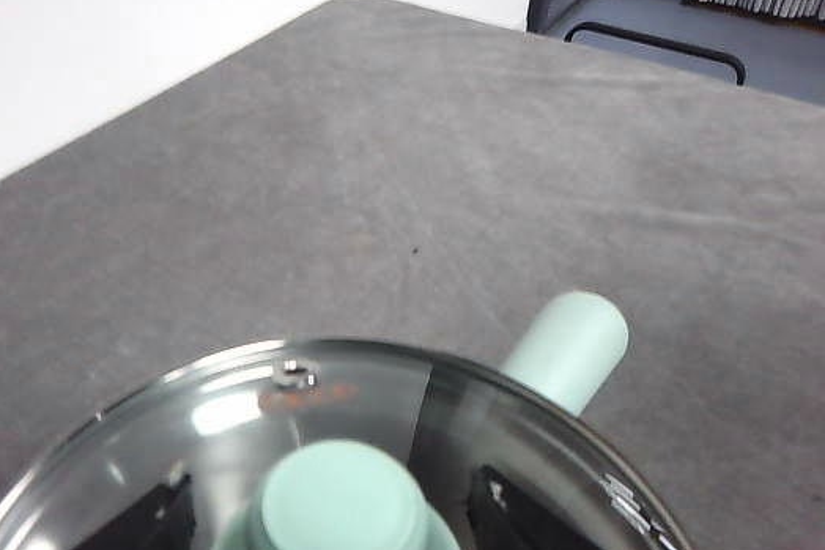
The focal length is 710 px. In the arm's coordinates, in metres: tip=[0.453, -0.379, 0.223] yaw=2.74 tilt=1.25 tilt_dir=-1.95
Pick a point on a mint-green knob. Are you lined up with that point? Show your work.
Mint-green knob: at (337, 535)
Where the gripper would land, going straight down: (338, 492)
Error right in the picture ~ 0.000 m
Error up in the picture ~ -0.010 m
Picture right, in the arm's axes = (cos(yaw), sin(yaw)) = (cos(2.74), sin(2.74)) = (-0.920, 0.391)
Picture up, in the arm's axes = (-sin(yaw), cos(yaw)) = (-0.391, -0.920)
Move = error right * picture right + error up * picture up = 0.000 * (-0.920, 0.391) + (-0.010) * (-0.391, -0.920) = (0.004, 0.009) m
New position = tip + move = (0.453, -0.379) + (0.004, 0.009) = (0.457, -0.370) m
Length of the move = sqrt(0.004**2 + 0.009**2) = 0.010 m
Lined up (within 0.02 m)? 0.010 < 0.02, so yes
